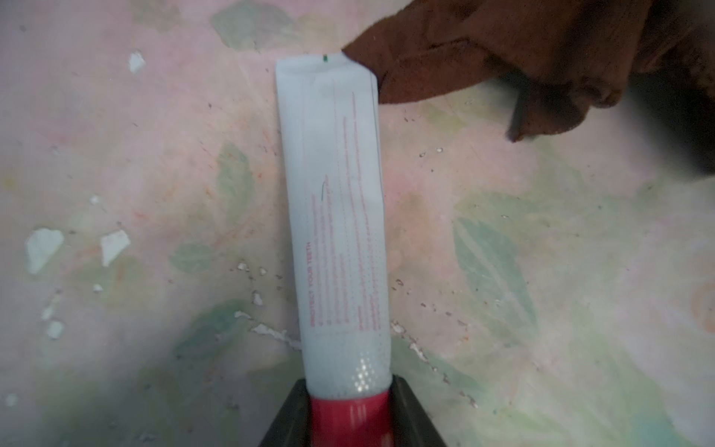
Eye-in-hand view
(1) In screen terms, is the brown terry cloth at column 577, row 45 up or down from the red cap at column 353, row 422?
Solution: up
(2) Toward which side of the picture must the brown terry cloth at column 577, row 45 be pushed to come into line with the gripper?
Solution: left
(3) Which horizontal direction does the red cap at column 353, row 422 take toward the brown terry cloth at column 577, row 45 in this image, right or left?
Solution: right
